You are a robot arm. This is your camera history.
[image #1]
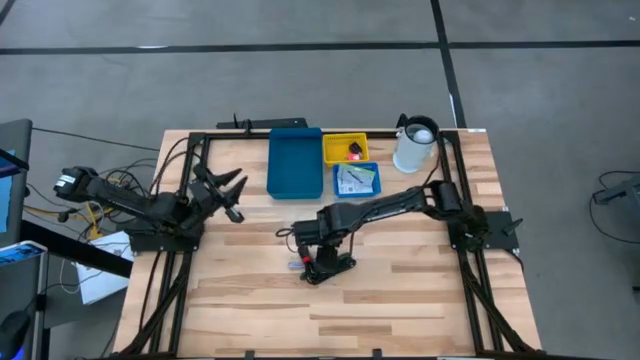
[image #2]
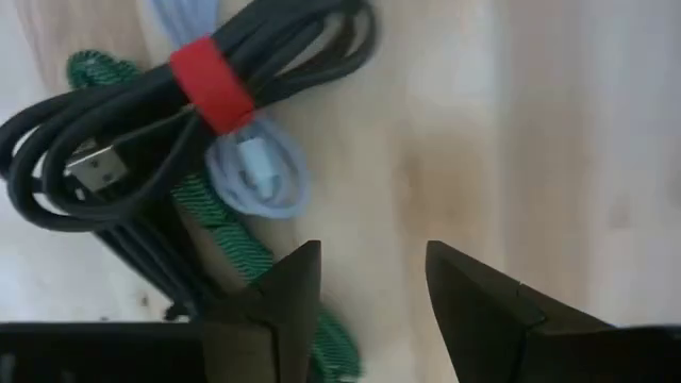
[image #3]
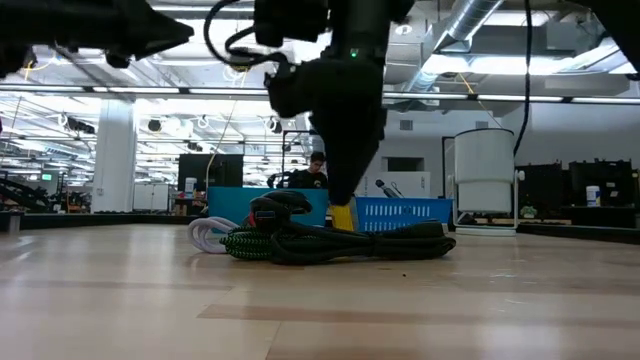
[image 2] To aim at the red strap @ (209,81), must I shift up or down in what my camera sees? Move up in the image.
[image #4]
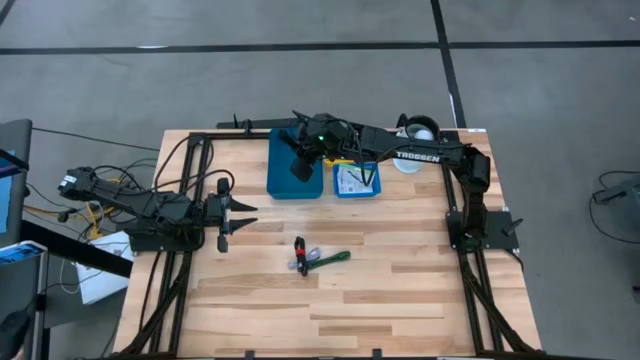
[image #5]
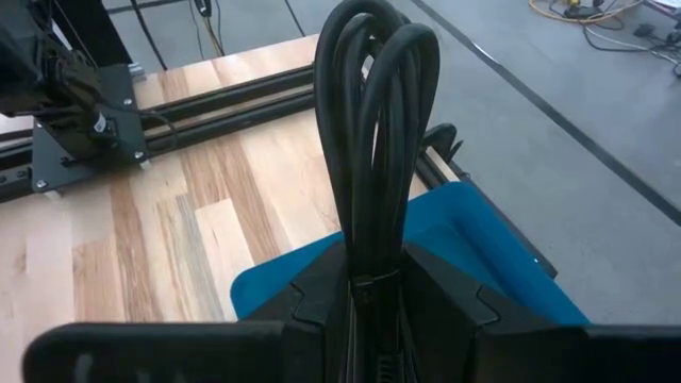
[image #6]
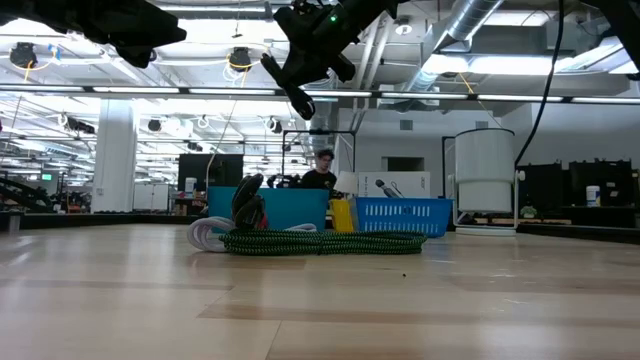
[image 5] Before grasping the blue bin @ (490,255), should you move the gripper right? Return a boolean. true
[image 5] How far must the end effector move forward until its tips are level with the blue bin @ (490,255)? Looks like 224mm.
